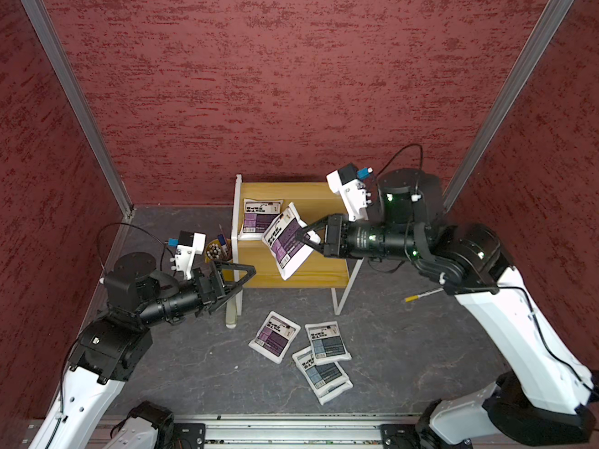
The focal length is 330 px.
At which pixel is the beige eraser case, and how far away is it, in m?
(231, 307), 0.928 m
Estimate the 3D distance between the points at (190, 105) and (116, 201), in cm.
48.4
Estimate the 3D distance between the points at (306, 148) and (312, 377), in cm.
68.4
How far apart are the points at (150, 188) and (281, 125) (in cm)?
53.9
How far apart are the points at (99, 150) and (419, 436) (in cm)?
114.8
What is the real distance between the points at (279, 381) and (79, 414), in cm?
52.6
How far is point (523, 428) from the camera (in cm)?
43.7
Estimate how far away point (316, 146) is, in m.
1.06
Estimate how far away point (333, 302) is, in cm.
99.4
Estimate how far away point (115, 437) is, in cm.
58.9
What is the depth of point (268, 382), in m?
0.84
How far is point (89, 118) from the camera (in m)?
0.97
